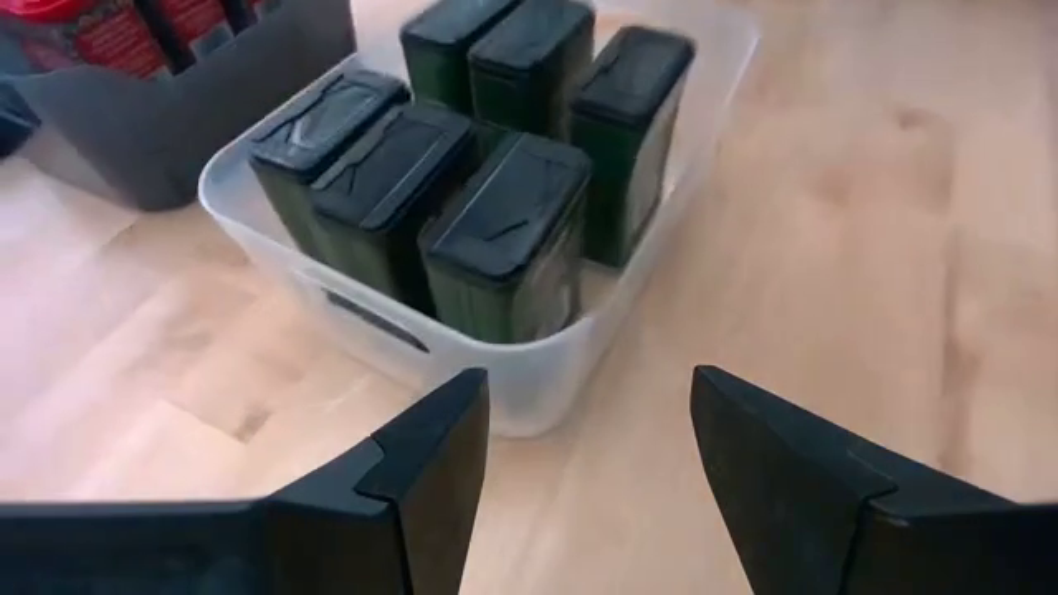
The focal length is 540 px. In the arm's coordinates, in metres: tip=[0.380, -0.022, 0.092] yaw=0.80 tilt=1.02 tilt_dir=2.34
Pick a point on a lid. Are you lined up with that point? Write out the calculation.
Lid: at (640, 65)
Spot straight below the gripper: (553, 529)
Gap right in the image ≈ 0.030 m
Gap up in the image ≈ 0.133 m
Image right, in the arm's axes = (cos(yaw), sin(yaw)) = (cos(0.80), sin(0.80)) = (0.697, 0.717)
Image up, in the arm's axes = (-sin(yaw), cos(yaw)) = (-0.717, 0.697)
Move = gap right × image right + gap up × image up = 0.030 × (0.697, 0.717) + 0.133 × (-0.717, 0.697) = (-0.074, 0.114) m
Goal = tip + move = (0.380, -0.022) + (-0.074, 0.114) = (0.306, 0.092) m
Length of the move = √((-0.074)² + 0.114²) = 0.136 m
Lined up (within 0.02 m)? 0.136 ≥ 0.02, so no
